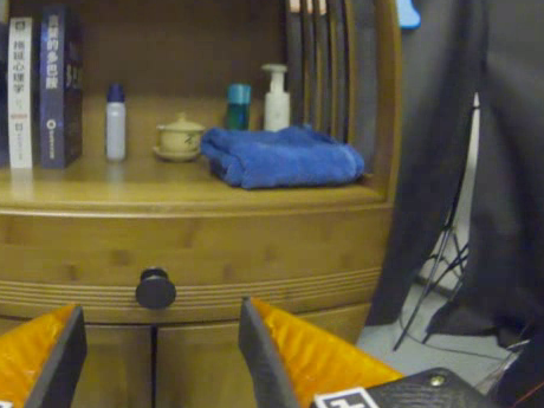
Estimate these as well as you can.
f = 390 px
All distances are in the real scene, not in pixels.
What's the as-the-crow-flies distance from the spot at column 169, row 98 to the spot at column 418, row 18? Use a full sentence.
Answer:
A string stretched from the spot at column 169, row 98 to the spot at column 418, row 18 would measure 716 millimeters.
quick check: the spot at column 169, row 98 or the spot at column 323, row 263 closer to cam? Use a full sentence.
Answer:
Looking at the spot at column 169, row 98 and the spot at column 323, row 263, the camera sits closer to the spot at column 323, row 263.
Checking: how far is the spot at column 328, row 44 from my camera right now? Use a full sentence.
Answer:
In this image, the depth of the spot at column 328, row 44 is roughly 544 millimeters.
